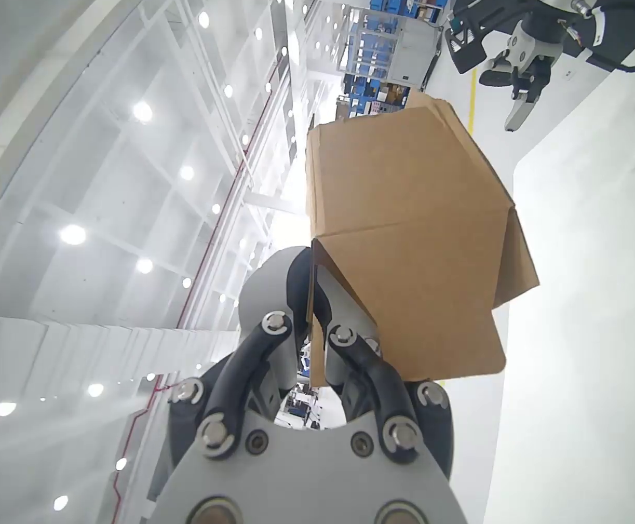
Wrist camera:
Of the spot at (150, 400) and the spot at (295, 80), the one farther from the camera is the spot at (295, 80).
The distance from the camera to the spot at (102, 132) comes out to 13.6ft.
Of the pair the spot at (172, 283) and the spot at (113, 67), the one farther out is the spot at (172, 283).
Seen from the camera, the spot at (180, 98) lies at a depth of 18.0ft.
The real-world distance between the spot at (295, 80) and the spot at (113, 67) is approximately 19.4ft.
